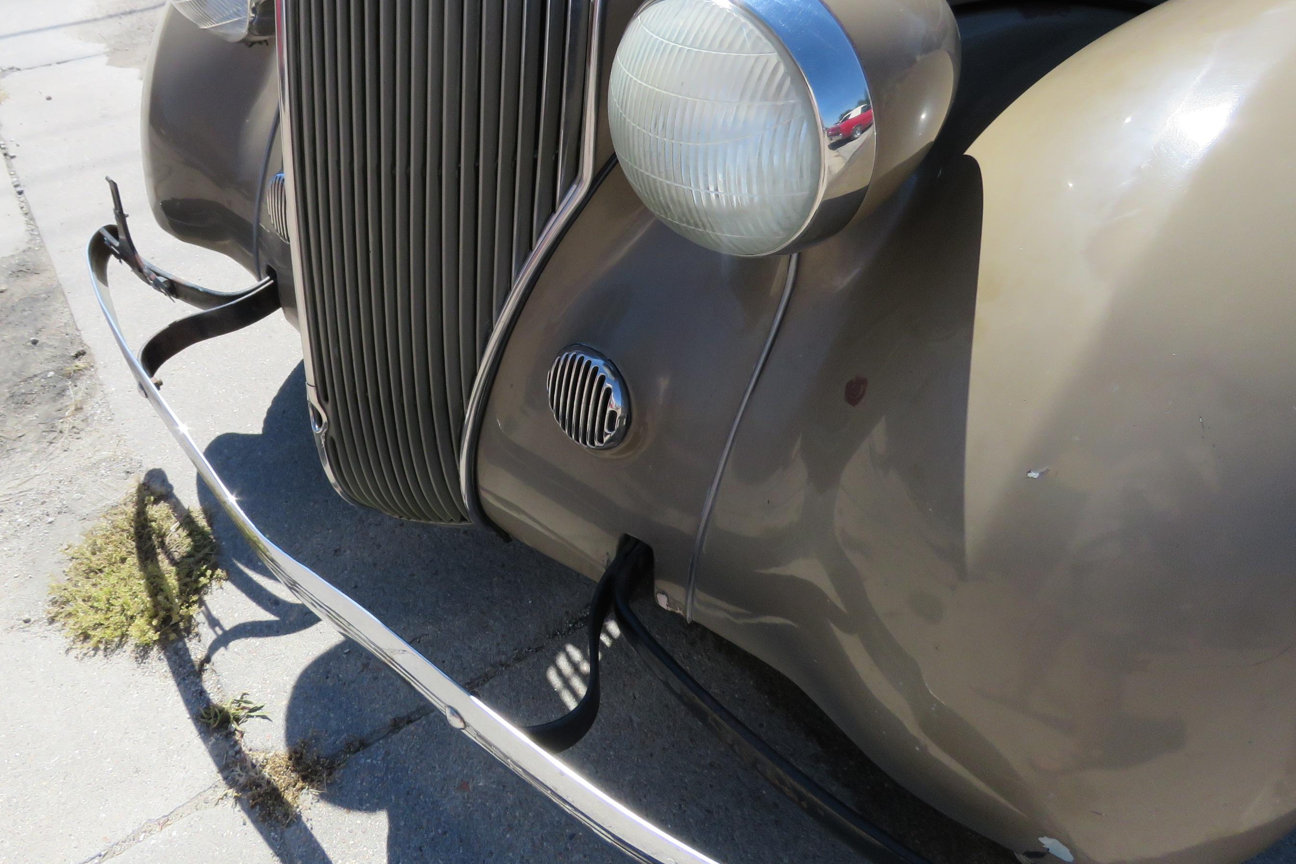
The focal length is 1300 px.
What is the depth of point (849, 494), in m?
1.09
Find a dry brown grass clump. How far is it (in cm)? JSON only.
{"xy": [136, 575], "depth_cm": 189.0}
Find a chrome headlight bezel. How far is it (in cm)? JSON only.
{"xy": [814, 78], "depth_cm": 98.2}
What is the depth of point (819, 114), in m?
0.98
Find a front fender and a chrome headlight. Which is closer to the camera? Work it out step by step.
Front fender: at (211, 141), depth ≈ 185.0 cm
Chrome headlight: at (778, 92), depth ≈ 99.5 cm
Comparison: 99.5 < 185.0
Closer to the camera: chrome headlight
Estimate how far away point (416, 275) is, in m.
1.43
